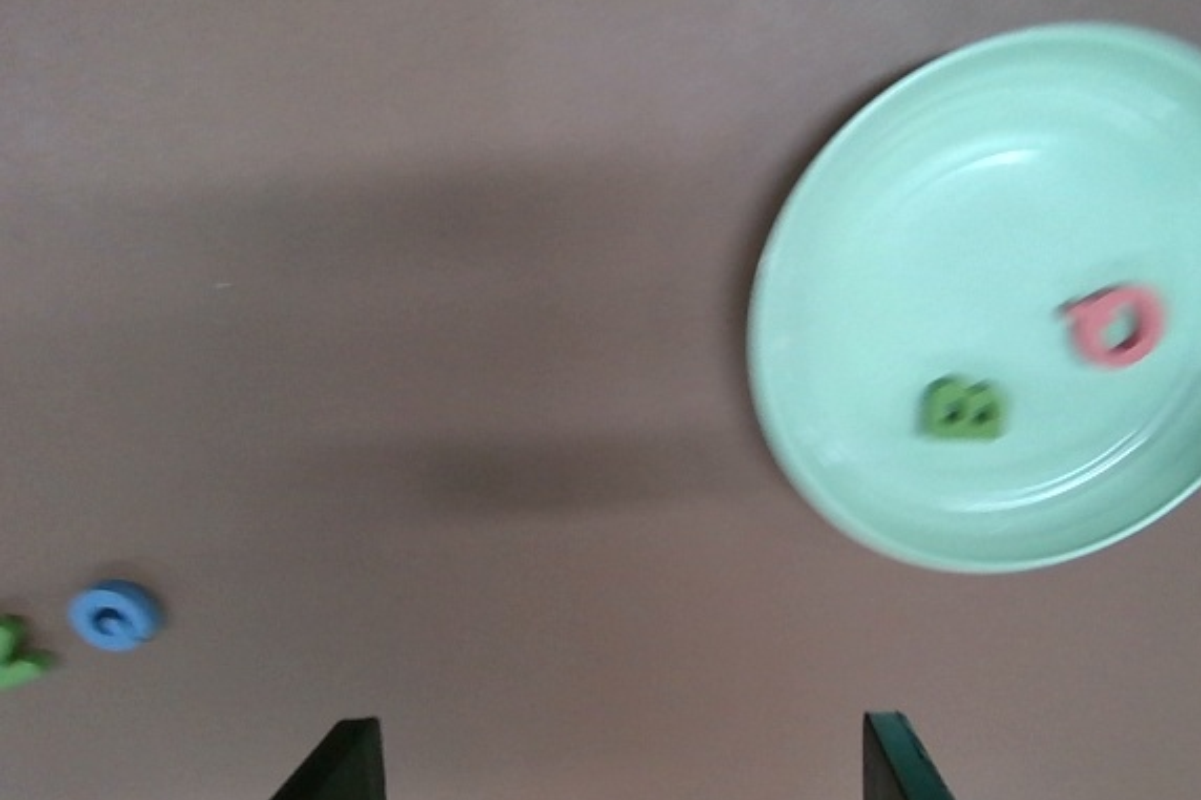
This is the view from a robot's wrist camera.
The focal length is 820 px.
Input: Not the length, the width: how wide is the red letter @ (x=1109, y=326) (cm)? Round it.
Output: 3 centimeters
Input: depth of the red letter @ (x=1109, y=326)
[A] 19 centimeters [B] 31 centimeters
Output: B
